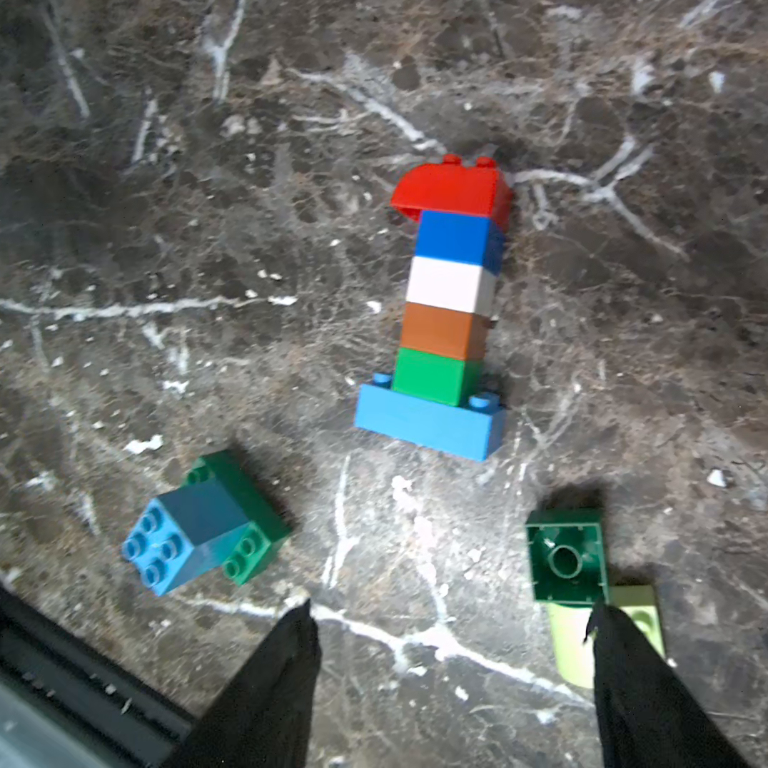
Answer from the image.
The dark green brick @ (566, 555) lies ahead of the gripper tips, along the gripper axis, by 89 mm.
With respect to the gripper tips, the lateral displacement of the dark green brick @ (566, 555) is 50 mm to the right.
